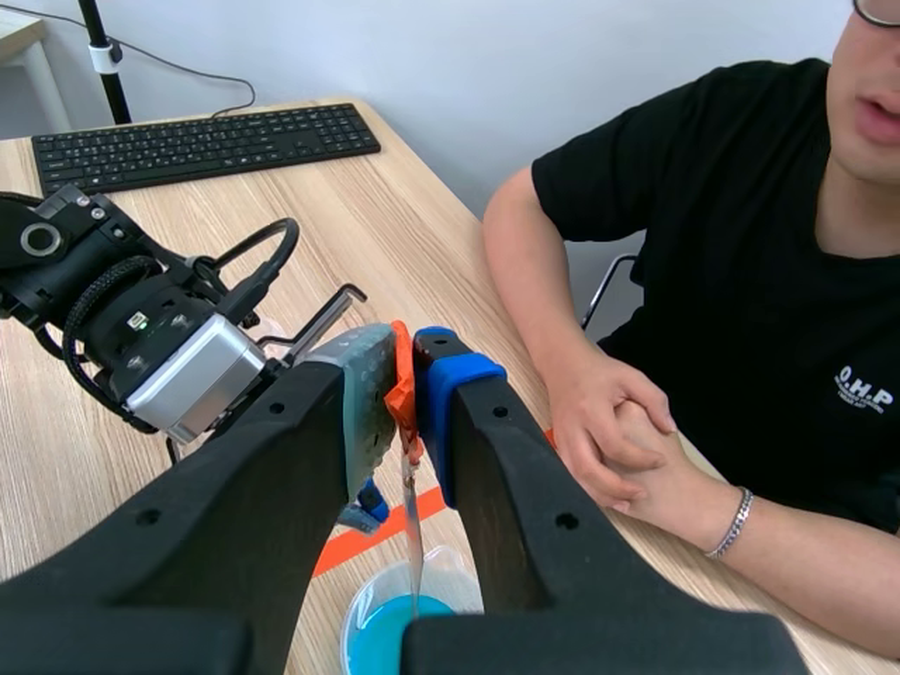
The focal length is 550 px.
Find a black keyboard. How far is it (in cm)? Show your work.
Position in the image: (123, 158)
Edges: (38, 168), (369, 130)
Apparent span = sqrt((369 - 38)^2 + (168 - 130)^2) = 333 px
Actual span: about 41.1 cm
Depth = focal length * actual span / apparent span = 550 * 41.1 / 333 = 67.9 cm
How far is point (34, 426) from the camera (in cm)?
44.5
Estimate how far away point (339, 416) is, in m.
0.10
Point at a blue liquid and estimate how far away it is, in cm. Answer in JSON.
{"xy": [376, 643], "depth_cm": 36.1}
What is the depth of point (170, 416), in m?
0.20
